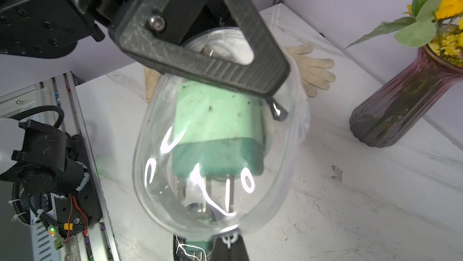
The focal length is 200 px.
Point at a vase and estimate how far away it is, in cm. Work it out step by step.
Location: (390, 111)
Opposite edges: (354, 135), (449, 63)
Size in pixels = √((449 - 354)² + (135 - 63)²) = 119 px
Physical size ≈ 20.2 cm
Depth = focal length × physical size / size in pixels = 200 × 20.2 / 119 = 33.9 cm
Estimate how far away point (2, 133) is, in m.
0.267
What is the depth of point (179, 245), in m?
0.327
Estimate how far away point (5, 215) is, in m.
0.378
